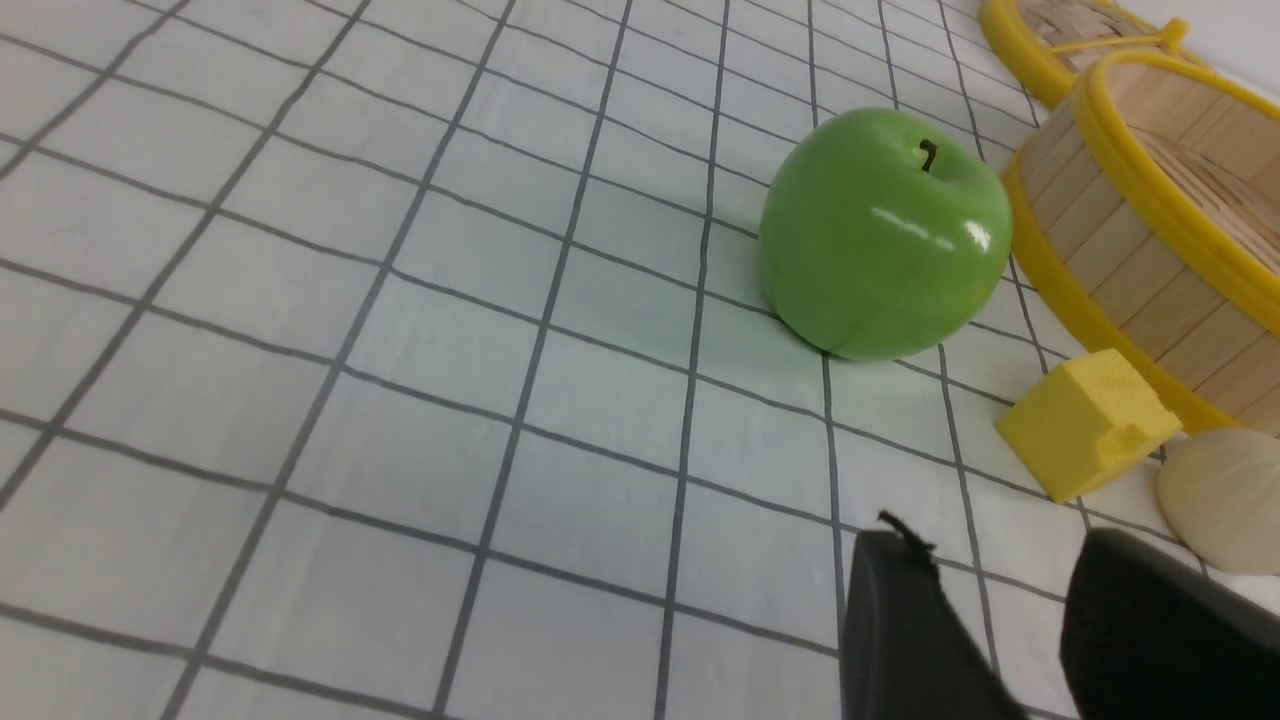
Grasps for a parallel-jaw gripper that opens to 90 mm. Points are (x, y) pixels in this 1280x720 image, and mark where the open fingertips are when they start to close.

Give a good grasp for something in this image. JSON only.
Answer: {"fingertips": [[1022, 363], [1120, 527]]}

